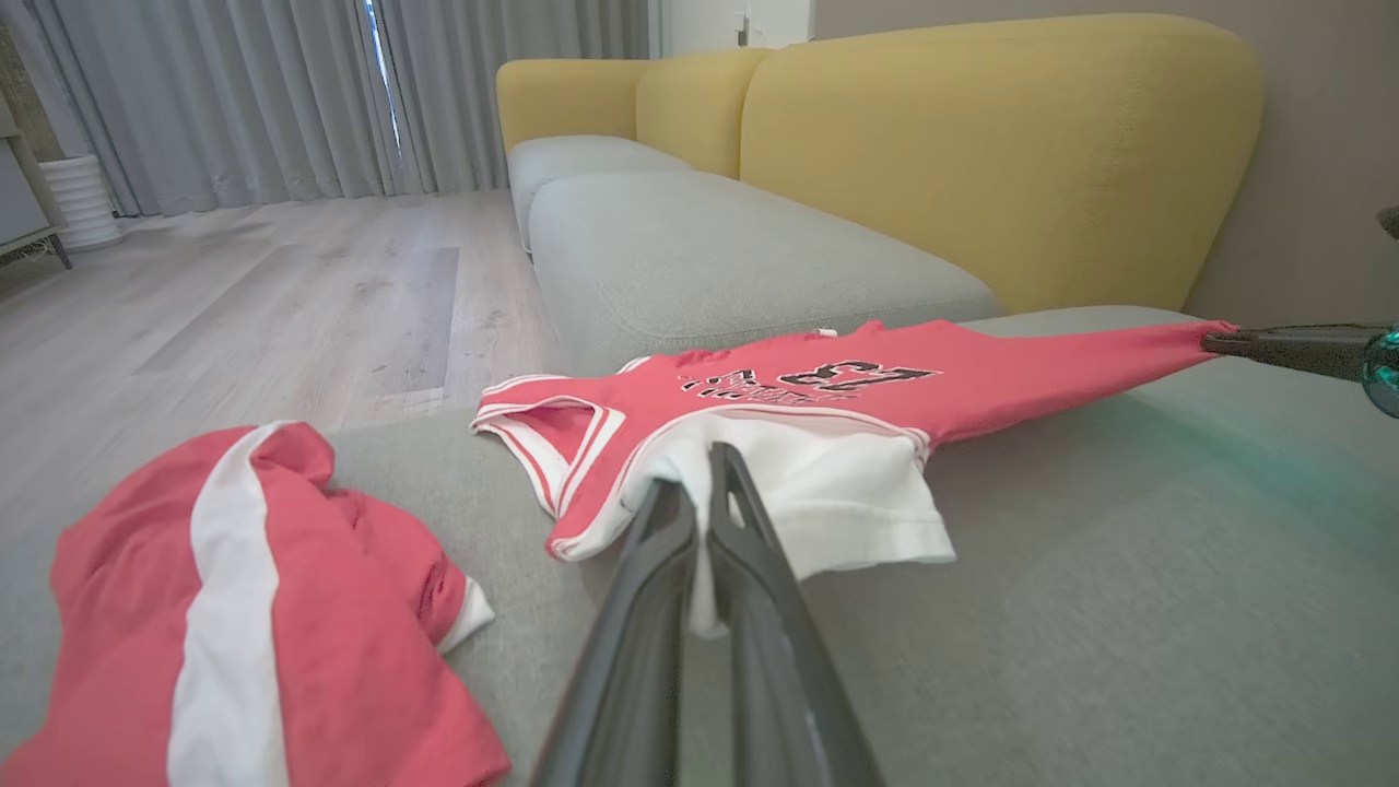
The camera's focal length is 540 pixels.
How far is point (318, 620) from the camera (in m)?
0.182
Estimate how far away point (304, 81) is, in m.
2.681
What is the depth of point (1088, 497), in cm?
28.6
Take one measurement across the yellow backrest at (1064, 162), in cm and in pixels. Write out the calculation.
Real size ≈ 109.9 cm
Opposite edges: (741, 170), (1247, 159)
Size in the image = sqrt((1247 - 741)^2 + (170 - 159)^2) = 506 px
